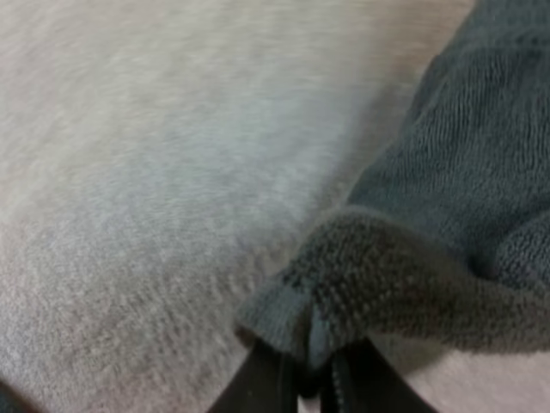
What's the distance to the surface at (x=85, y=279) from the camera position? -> 33.7 centimetres
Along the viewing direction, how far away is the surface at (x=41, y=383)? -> 32.7 centimetres
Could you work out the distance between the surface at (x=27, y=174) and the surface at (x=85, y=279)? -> 8.2 centimetres
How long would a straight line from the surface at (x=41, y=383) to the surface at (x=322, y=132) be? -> 23.8 centimetres
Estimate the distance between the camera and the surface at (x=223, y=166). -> 34.7 centimetres
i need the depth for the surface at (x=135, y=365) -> 32.7 centimetres
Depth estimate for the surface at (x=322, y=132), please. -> 34.9 centimetres
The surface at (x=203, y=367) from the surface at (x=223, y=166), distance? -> 12.9 centimetres
